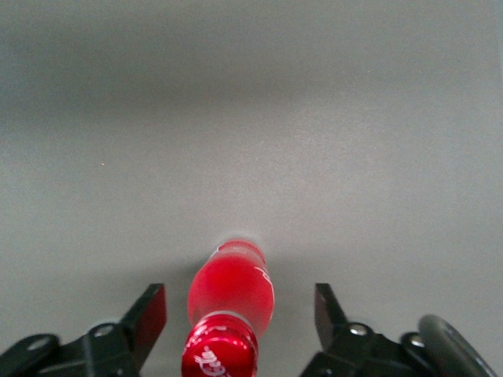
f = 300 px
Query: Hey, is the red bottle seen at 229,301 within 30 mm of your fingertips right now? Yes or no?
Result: Yes.
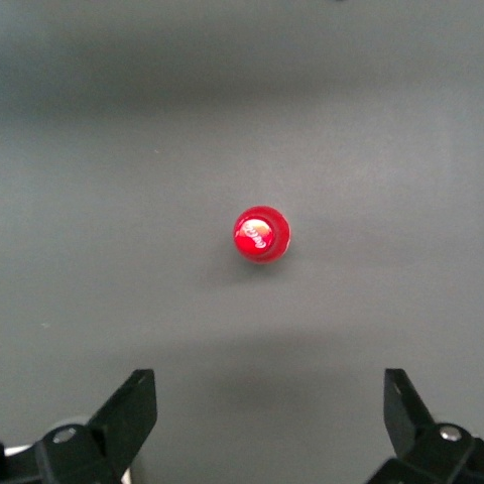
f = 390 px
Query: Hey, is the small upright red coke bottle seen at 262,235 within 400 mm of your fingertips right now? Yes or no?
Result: Yes.
